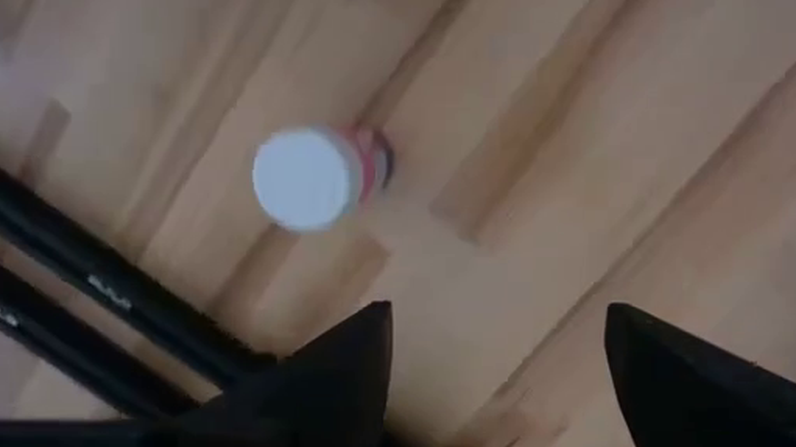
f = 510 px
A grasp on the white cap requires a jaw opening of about 0.04 metres.
